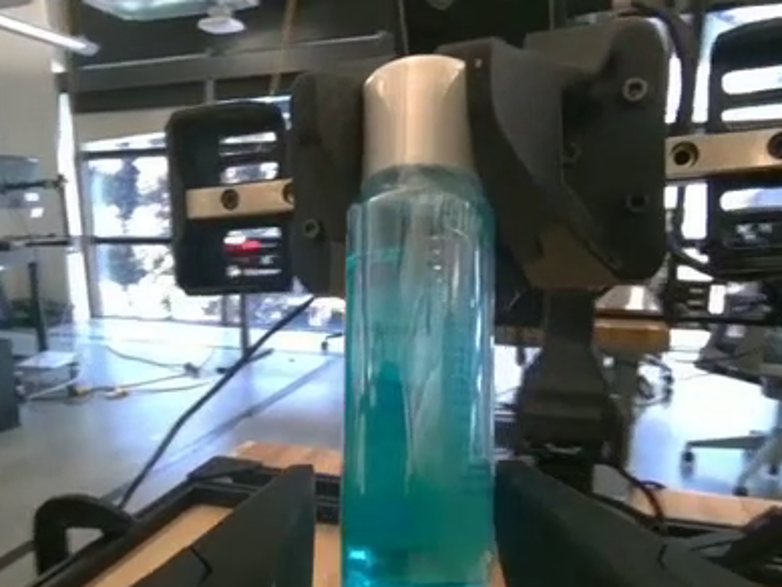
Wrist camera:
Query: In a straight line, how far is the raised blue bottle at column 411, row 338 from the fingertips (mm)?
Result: 25mm.
